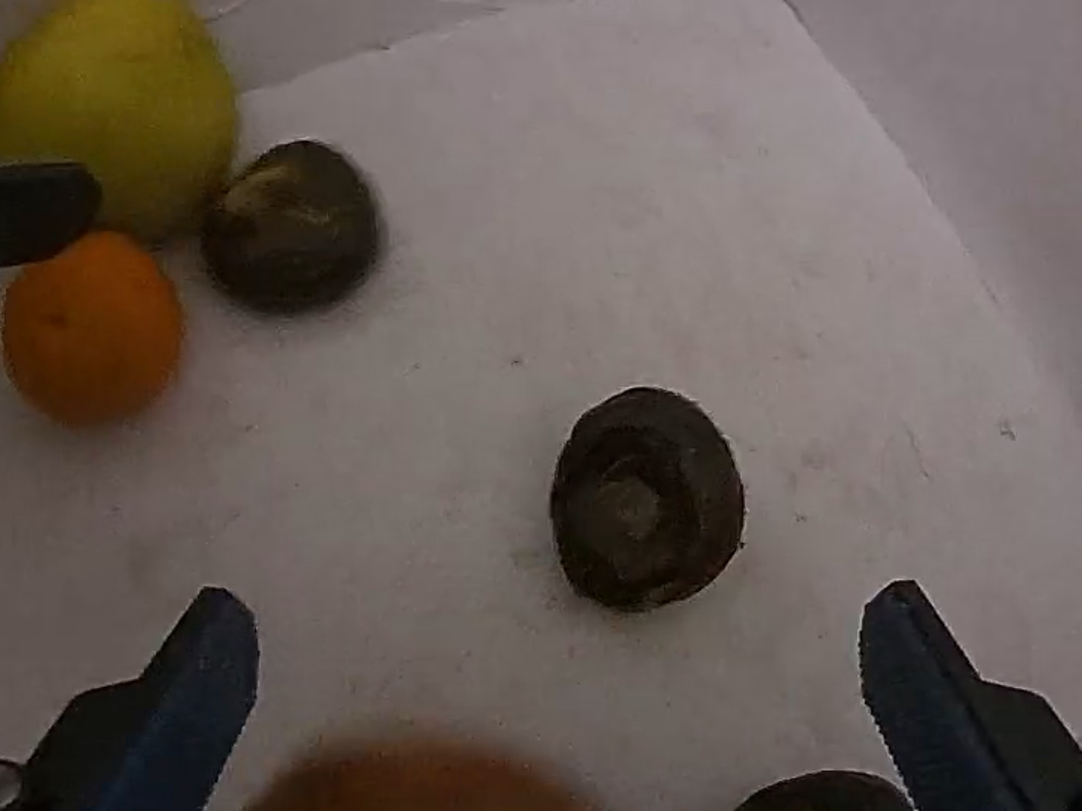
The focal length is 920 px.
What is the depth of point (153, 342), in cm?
17.9
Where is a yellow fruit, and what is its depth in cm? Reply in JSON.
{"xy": [120, 81], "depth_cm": 17.1}
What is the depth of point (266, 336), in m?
0.20
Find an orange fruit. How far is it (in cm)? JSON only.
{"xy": [87, 318], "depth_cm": 17.1}
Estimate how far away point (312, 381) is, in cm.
20.1
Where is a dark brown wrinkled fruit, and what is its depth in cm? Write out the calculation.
Pixel: (645, 493)
Opposite edges: (613, 398), (674, 600)
Apparent span = √((674 − 613)² + (600 − 398)²) = 211 px
Real span ≈ 4.1 cm
Distance = focal length × real span / apparent span = 920 × 4.1 / 211 = 17.9 cm
